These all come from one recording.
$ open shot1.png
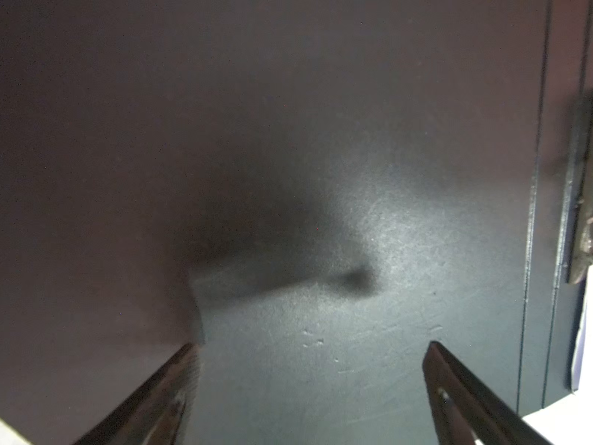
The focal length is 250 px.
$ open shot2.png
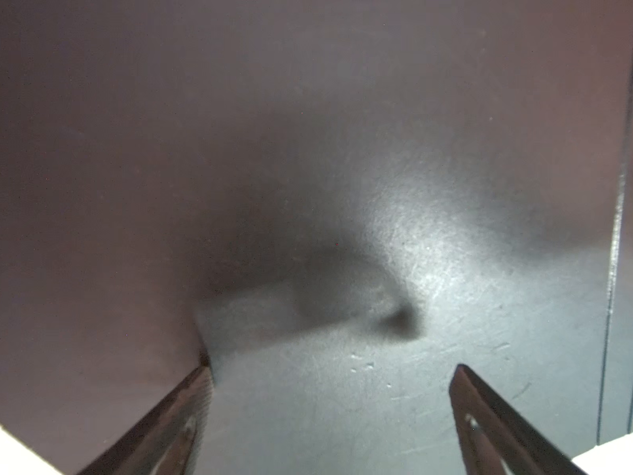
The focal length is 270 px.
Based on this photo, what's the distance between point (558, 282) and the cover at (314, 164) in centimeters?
11.3
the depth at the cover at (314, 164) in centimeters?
7.8
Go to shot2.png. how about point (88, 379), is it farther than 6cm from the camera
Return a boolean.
True
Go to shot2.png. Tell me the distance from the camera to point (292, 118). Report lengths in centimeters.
7.3
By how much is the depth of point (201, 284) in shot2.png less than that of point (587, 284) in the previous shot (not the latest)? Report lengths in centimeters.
5.0
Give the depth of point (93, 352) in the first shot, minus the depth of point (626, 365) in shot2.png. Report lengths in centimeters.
-3.9
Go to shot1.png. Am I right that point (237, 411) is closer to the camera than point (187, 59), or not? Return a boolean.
False
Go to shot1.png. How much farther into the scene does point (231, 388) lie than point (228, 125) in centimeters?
3.6
